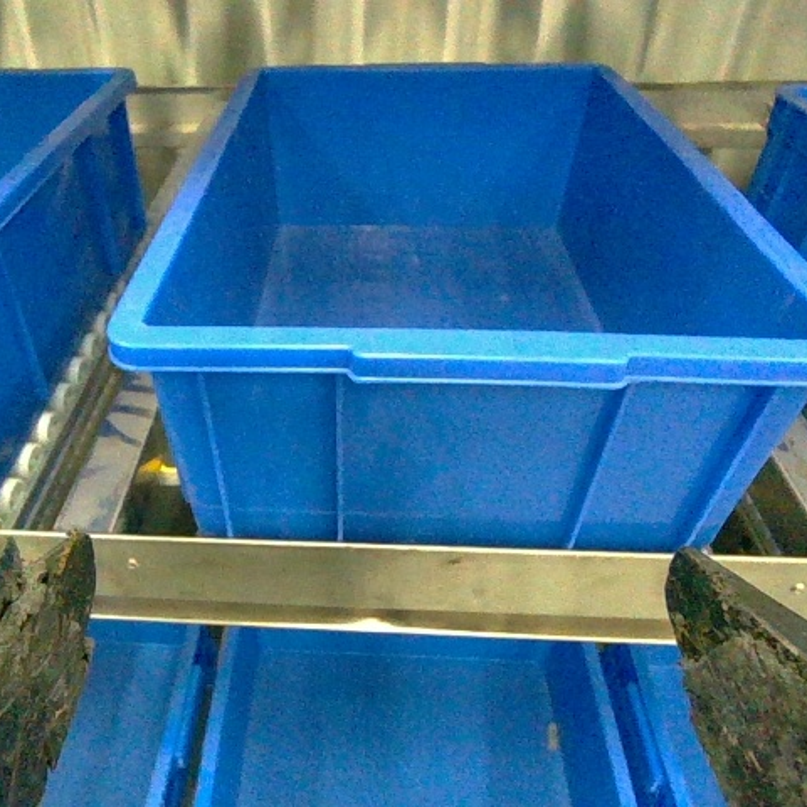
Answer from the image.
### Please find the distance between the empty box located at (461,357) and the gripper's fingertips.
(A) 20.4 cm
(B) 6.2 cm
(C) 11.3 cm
(A)

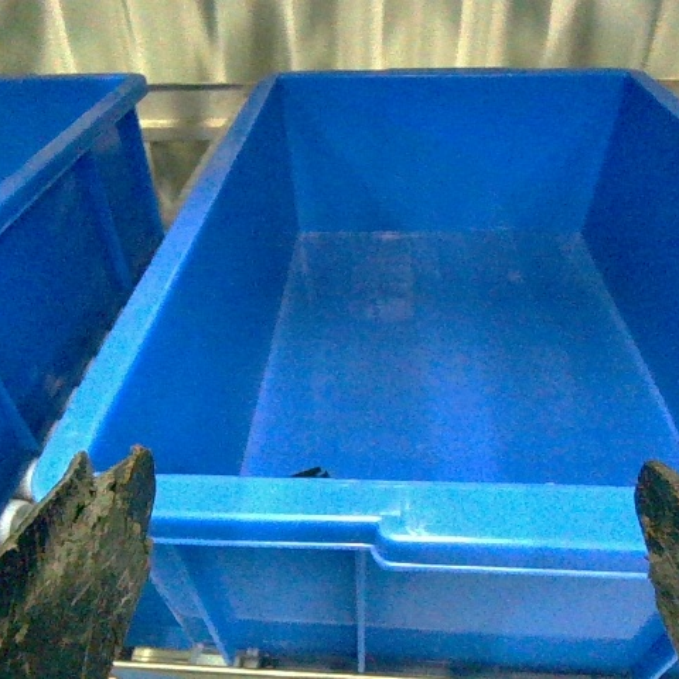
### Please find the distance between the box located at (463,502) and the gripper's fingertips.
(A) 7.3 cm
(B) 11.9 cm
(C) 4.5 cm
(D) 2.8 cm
(A)

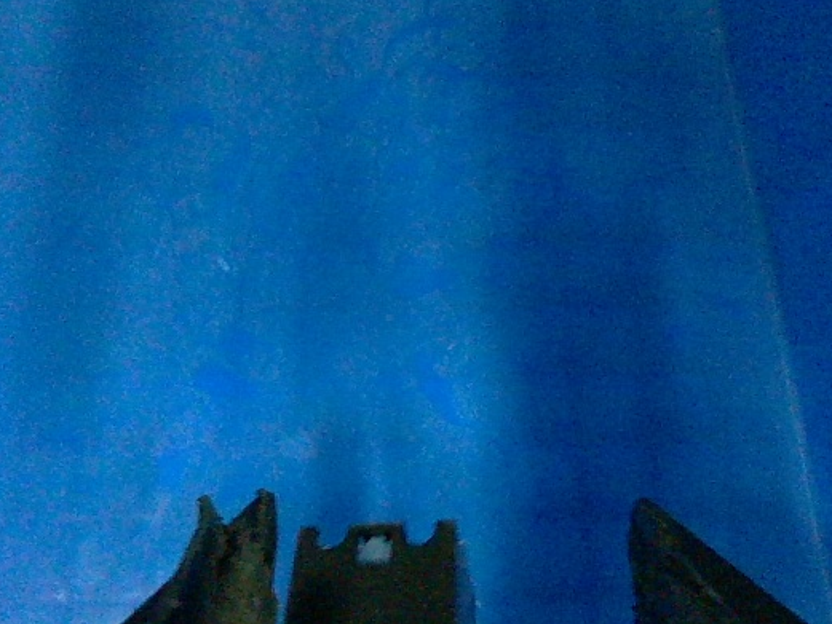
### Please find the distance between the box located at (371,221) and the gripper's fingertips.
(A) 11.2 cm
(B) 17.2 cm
(B)

